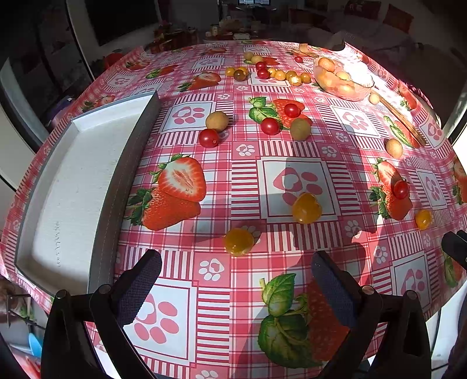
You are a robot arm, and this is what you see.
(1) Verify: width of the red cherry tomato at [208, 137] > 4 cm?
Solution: Nope
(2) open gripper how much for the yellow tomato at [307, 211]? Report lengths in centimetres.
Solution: 2.3 cm
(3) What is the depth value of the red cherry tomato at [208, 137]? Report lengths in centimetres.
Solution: 18.0 cm
